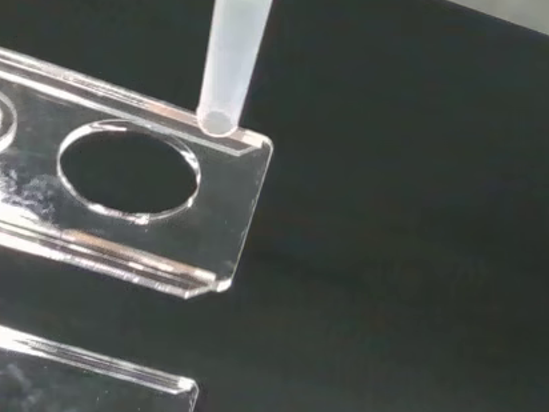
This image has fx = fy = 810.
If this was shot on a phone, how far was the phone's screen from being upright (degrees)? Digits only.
43
